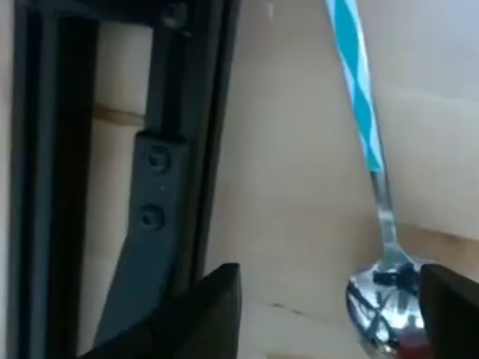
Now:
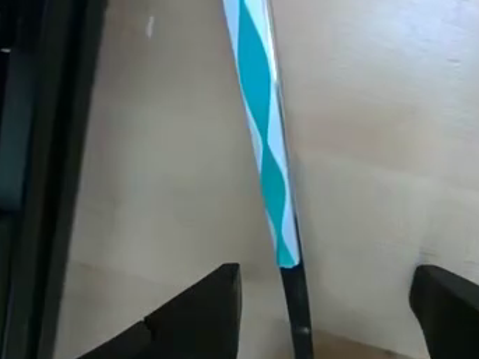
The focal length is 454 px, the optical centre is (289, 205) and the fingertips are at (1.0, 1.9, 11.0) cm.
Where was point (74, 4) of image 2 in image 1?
[224, 1]
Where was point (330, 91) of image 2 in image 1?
[401, 44]
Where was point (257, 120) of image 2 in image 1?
[350, 67]
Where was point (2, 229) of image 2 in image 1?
[187, 149]
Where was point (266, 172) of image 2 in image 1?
[357, 103]
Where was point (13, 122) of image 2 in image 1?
[193, 80]
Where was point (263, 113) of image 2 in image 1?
[354, 62]
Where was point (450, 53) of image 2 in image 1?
out of view
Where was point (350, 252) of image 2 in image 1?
[421, 160]
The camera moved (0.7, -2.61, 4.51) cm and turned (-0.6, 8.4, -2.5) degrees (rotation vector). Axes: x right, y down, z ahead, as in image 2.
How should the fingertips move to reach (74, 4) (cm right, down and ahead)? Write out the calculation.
In image 1: (224, 1)
Lens distortion: small
Without the rotation = (224, 1) rotated by (0.6, -8.4, 2.5) degrees = (163, -15)
Disparity in x = 163 - 74 = 89 px
Pixels from centre = 163 - 289 = -126 px
Depth = (focal length * move right - pixels from centre * move ahead) / disparity = (454 * 0.7 - (-126) * 4.51) / 89 = (317.8 - (-568.26)) / 89 = 886.06 / 89 = 10.0 cm
Right of the camera = (x - centre x) * depth / focal length = (74 - 289) * 10.0 / 454 = -4.7 cm
Down from the camera = (y - centre y) * depth / focal length = (4 - 205) * 10.0 / 454 = -4.4 cm
From the fingertips = (right, down, depth) - fingertips = (-4.7, -4.4, 10.0) - (1.0, 1.9, 11.0) = (-5.7, -6.3, -1.0) cm
Is that point where the fingertips would close? no
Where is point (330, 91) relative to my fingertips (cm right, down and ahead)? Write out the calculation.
In image 1: (401, 44)
Lens distortion: small
Without the rotation = (401, 44) rotated by (0.6, -8.4, 2.5) degrees = (339, 46)
Disparity in y = 46 - 91 = -45 px
Pixels from centre = 46 - 205 = -159 px
Depth = (focal length * move down - pixels from centre * move ahead) / disparity = (454 * (-2.61) - (-159) * 4.51) / (-45) = (-1184.94 - (-717.09)) / (-45) = -467.85 / (-45) = 10.4 cm
Right of the camera = (x - centre x) * depth / focal length = (330 - 289) * 10.4 / 454 = 0.9 cm
Down from the camera = (y - centre y) * depth / focal length = (91 - 205) * 10.4 / 454 = -2.6 cm
From the fingertips = (right, down, depth) - fingertips = (0.9, -2.6, 10.4) - (1.0, 1.9, 11.0) = (-0.1, -4.5, -0.6) cm
Is that point where the fingertips would close? no
